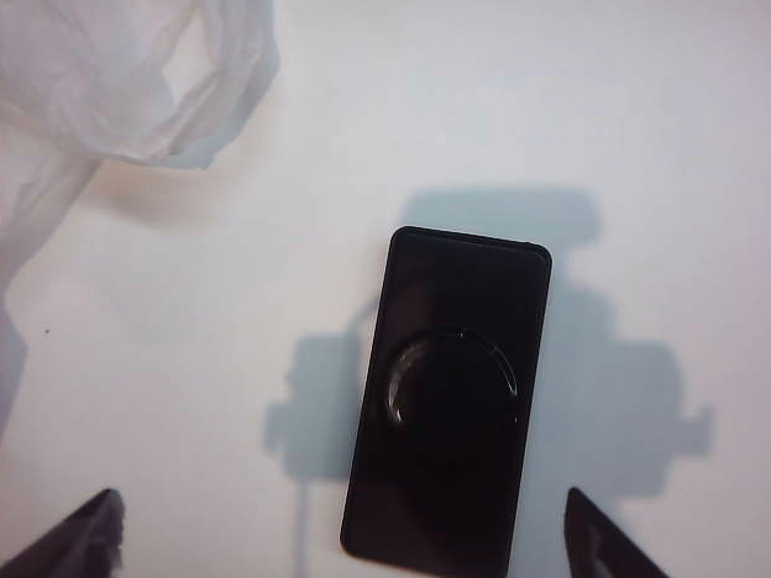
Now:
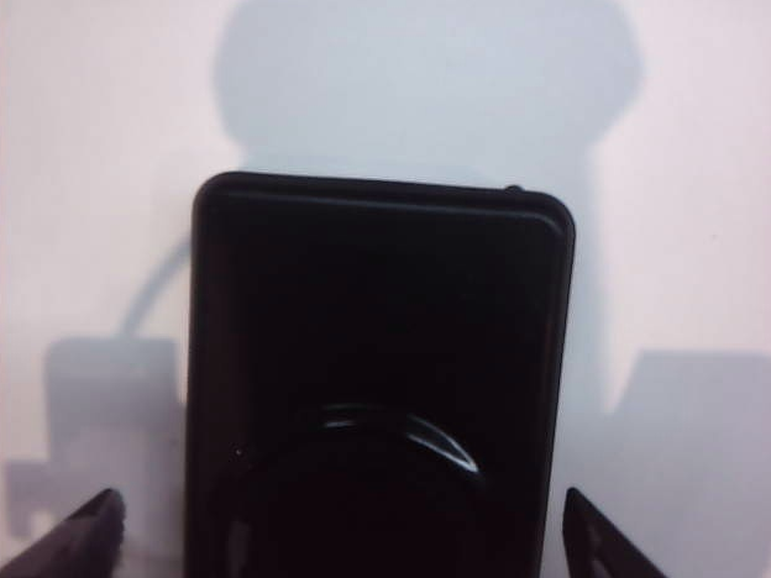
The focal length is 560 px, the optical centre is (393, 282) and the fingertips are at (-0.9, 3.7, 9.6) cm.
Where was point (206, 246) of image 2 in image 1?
[396, 255]
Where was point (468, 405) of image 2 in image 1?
[502, 327]
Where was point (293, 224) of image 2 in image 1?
[433, 248]
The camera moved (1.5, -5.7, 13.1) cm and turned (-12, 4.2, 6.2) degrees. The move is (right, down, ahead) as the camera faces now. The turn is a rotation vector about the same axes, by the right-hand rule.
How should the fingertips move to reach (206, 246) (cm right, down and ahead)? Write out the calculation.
Match in image 1: (396, 255)
Lens distortion: small
Corrected for the turn = (396, 255) rotated by (12, -4.2, -6.2) degrees = (345, 137)
Shift in x = 345 − 206 = 139 px
Pixels from centre = 345 − 393 = -48 px
Depth = (focal length × move right − pixels from centre × move ahead) / shift = (560 × 1.5 − (-48) × 13.1) / 139 = (840 − (-628.8)) / 139 = 1468.8 / 139 = 10.6 cm
Right of the camera = (x − centre x) × depth / focal length = (206 − 393) × 10.6 / 560 = -3.5 cm
Down from the camera = (y − centre y) × depth / focal length = (246 − 282) × 10.6 / 560 = -0.7 cm
From the fingertips = (right, down, depth) − fingertips = (-3.5, -0.7, 10.6) − (-0.9, 3.7, 9.6) = (-2.6, -4.4, 1.0) cm
Between the fingers? no
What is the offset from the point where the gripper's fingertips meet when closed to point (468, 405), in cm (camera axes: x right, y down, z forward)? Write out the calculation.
Match in image 1: (502, 327)
Lens distortion: small
Corrected for the turn = (502, 327) rotated by (12, -4.2, -6.2) degrees = (458, 200)
Shift in y = 200 − 405 = -205 px
Pixels from centre = 200 − 282 = -82 px
Depth = (focal length × move down − pixels from centre × move ahead) / shift = (560 × (-5.7) − (-82) × 13.1) / (-205) = (-3192 − (-1074.2)) / (-205) = -2117.8 / (-205) = 10.3 cm
Right of the camera = (x − centre x) × depth / focal length = (468 − 393) × 10.3 / 560 = 1.4 cm
Down from the camera = (y − centre y) × depth / focal length = (405 − 282) × 10.3 / 560 = 2.3 cm
From the fingertips = (right, down, depth) − fingertips = (1.4, 2.3, 10.3) − (-0.9, 3.7, 9.6) = (2.3, -1.4, 0.7) cm
Between the fingers? maybe
